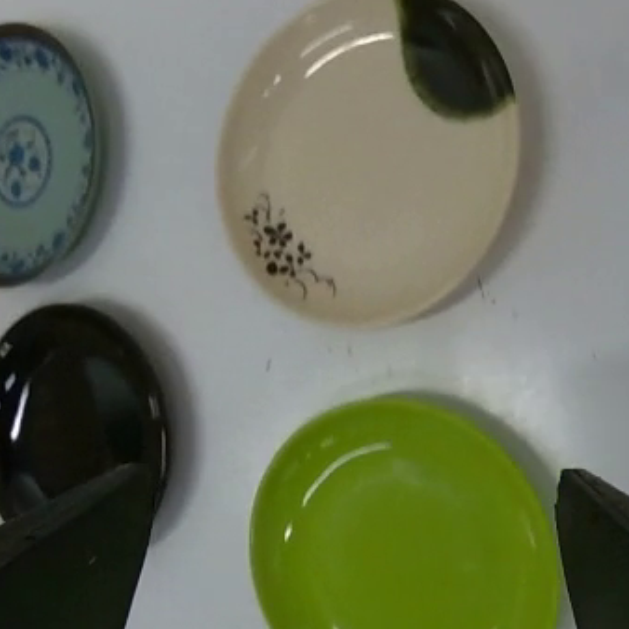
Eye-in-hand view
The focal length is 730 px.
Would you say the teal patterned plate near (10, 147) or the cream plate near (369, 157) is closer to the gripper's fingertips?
The cream plate.

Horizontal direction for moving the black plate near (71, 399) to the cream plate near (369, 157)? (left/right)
Right.

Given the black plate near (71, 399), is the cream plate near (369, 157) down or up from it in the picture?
Up.

